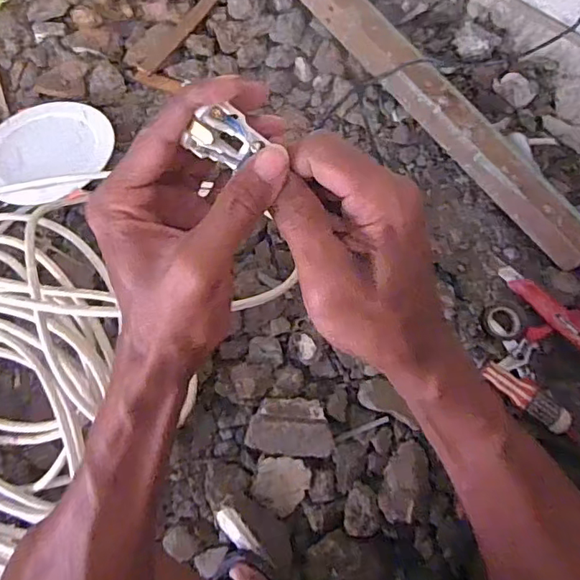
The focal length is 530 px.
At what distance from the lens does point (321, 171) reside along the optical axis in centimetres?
23.5

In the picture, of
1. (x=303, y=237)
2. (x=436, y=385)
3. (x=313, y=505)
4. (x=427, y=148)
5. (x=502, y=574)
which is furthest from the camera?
(x=427, y=148)

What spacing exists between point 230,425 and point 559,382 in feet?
1.393

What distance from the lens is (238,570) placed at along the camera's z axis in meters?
0.641

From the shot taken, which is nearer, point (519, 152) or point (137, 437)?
point (137, 437)

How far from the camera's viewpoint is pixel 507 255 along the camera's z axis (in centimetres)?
72.4

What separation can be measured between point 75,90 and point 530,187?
2.172 ft

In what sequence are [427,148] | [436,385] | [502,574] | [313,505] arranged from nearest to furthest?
1. [436,385]
2. [502,574]
3. [313,505]
4. [427,148]

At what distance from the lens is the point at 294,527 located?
68.5 centimetres

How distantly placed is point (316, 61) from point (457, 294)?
404mm

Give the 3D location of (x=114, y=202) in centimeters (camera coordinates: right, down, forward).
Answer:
(-8.3, -4.2, 24.4)

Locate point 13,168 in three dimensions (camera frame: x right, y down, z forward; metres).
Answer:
(-0.370, -0.165, 0.685)

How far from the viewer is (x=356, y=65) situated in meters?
0.742

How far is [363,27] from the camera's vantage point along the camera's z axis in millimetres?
699

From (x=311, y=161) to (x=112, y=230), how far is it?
9.9 centimetres

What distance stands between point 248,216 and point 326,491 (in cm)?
52.8

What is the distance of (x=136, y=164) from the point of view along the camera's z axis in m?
0.241

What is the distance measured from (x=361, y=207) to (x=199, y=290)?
0.080 m

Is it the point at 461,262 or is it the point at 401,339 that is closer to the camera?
the point at 401,339

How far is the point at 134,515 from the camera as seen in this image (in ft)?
0.930

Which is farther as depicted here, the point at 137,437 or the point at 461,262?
the point at 461,262

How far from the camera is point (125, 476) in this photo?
276 mm

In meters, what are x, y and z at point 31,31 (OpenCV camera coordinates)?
(-0.404, -0.404, 0.763)
